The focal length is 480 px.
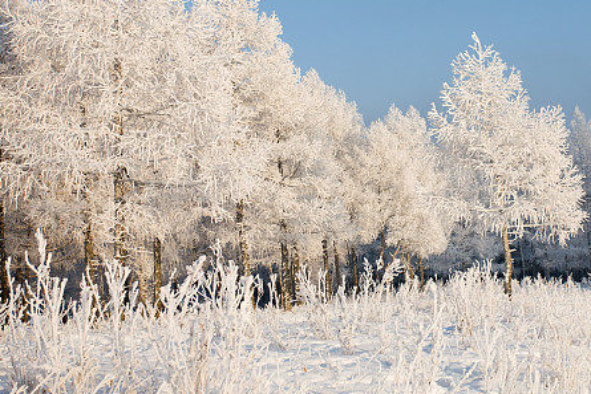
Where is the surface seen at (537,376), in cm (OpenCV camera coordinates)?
(162, 120, 310)

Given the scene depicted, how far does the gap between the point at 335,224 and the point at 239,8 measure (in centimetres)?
935

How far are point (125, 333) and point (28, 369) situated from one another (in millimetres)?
622

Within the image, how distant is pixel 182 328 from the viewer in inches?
171

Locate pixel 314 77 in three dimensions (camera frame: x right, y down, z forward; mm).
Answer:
(1059, -6327, 24789)

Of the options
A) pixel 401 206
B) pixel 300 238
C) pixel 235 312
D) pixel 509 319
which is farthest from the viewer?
pixel 401 206

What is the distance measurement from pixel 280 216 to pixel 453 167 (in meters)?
6.31

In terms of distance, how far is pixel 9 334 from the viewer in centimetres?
444

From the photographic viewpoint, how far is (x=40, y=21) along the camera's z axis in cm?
1098

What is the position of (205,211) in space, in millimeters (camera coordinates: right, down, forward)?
(-2291, 319, 13568)

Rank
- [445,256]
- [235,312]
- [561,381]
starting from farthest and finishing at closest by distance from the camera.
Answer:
1. [445,256]
2. [561,381]
3. [235,312]

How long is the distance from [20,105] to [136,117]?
222cm

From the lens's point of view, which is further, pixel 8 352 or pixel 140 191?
pixel 140 191

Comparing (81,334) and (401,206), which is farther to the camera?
(401,206)

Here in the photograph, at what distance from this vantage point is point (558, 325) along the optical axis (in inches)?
239

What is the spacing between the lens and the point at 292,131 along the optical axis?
17.0 m

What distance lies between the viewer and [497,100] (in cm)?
1438

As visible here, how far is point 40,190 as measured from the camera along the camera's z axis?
1376cm

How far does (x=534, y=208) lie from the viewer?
13.8m

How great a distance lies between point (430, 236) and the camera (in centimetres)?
2453

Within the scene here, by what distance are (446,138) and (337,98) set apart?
525 inches

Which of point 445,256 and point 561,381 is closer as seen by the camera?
point 561,381

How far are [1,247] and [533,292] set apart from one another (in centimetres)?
1436
